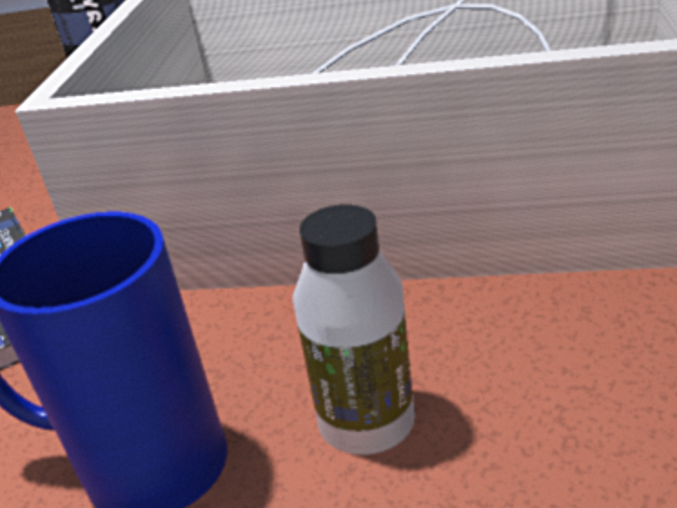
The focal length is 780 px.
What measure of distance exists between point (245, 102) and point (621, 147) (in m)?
0.19

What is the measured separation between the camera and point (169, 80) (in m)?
0.61

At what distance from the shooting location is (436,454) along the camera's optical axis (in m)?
0.34

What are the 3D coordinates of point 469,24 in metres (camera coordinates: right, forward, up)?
(0.105, 0.653, 0.184)

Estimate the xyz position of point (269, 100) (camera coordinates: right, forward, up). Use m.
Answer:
(-0.035, 0.395, 0.076)

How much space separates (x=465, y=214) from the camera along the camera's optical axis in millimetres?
420

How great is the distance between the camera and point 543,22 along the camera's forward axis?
0.65m

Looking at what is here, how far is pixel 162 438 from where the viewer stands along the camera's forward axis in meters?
0.30

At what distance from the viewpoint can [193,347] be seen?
0.31 m

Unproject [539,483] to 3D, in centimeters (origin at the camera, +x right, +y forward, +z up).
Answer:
(8.3, 31.5, -9.5)

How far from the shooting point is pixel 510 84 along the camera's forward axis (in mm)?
379

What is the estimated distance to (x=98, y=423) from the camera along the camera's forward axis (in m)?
0.29

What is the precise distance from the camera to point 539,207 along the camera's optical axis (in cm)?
41.4
